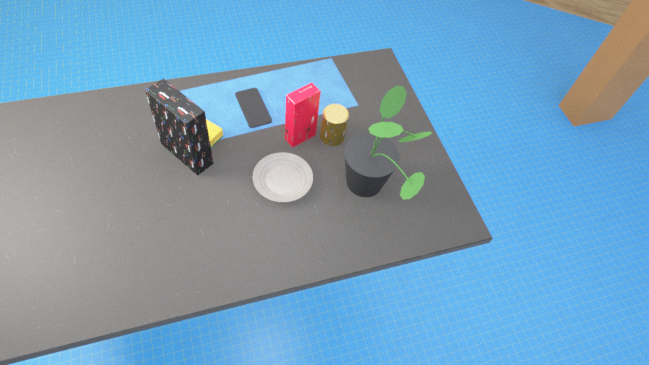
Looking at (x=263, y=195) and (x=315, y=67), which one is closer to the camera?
(x=263, y=195)

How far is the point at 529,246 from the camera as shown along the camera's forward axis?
7.528ft

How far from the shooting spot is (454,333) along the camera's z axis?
2033 millimetres

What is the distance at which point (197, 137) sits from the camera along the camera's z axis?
1241 mm

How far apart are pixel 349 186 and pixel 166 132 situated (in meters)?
0.509

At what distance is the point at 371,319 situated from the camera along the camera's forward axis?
6.675ft

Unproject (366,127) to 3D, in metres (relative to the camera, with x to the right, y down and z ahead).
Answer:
(0.127, -0.169, 1.503)

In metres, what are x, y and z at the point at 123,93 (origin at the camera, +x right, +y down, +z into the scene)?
(-0.609, -0.269, 1.492)

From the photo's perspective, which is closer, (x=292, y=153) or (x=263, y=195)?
(x=263, y=195)

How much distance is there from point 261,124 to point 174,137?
274mm

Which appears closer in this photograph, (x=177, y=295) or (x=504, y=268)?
(x=177, y=295)

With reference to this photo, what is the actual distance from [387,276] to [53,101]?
1.434 m

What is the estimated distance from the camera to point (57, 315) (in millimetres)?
1111

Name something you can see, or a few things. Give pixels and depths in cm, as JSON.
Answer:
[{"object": "can", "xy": [334, 124], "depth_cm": 136.5}, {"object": "phone", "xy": [253, 107], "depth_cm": 149.6}, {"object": "box", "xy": [301, 114], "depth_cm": 133.7}, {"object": "plate", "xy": [282, 177], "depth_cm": 136.9}]

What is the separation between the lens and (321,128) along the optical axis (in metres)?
1.416

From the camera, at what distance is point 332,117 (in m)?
1.366

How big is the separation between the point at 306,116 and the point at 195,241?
1.460ft

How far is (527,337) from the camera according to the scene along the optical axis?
2.051 m
